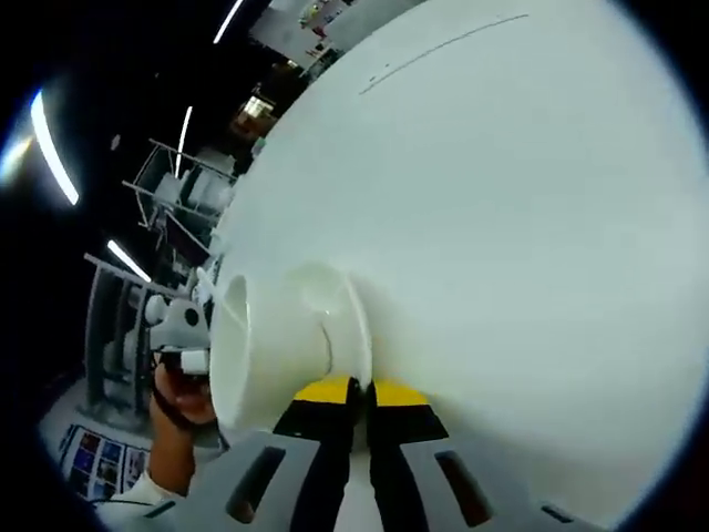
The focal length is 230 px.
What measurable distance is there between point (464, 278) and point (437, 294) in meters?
0.017

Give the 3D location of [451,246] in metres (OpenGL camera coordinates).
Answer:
(0.048, 0.011, -0.117)

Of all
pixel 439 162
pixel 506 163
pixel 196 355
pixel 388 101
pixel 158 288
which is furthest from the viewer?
pixel 158 288

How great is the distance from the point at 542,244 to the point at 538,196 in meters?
0.025

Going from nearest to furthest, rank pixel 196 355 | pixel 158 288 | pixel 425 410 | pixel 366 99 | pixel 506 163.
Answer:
pixel 425 410, pixel 506 163, pixel 196 355, pixel 366 99, pixel 158 288

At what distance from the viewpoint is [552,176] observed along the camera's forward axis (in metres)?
0.081

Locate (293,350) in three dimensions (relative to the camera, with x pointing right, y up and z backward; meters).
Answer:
(-0.037, -0.045, -0.119)

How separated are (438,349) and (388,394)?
0.106ft

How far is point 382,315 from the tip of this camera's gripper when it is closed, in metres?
0.029

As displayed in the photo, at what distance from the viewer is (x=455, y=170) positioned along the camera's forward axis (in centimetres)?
12.8

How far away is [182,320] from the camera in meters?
0.213

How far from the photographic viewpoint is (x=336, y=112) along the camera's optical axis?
33.4 centimetres

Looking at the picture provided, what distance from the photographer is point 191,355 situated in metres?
0.162

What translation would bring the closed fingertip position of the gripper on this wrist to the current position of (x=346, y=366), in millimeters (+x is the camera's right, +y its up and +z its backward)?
(-19, -3, -2)

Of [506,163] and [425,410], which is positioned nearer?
[425,410]

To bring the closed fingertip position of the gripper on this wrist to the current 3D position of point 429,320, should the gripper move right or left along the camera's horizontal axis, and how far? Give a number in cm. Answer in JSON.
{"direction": "right", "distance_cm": 2.4}

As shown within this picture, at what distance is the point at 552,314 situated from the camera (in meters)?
0.070

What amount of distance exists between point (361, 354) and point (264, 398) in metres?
0.060

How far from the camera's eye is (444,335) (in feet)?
0.345

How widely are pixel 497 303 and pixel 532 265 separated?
2.3 cm

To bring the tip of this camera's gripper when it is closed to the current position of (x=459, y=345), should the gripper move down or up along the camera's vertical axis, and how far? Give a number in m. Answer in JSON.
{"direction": "up", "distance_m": 0.019}

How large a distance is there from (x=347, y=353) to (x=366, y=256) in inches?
2.64

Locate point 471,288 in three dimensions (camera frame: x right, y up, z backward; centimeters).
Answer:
(5.3, -1.0, -10.2)

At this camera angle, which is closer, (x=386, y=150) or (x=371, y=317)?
(x=371, y=317)

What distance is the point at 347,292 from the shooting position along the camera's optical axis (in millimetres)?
147

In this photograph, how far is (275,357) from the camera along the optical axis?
0.363 feet

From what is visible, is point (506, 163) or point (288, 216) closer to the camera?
point (506, 163)
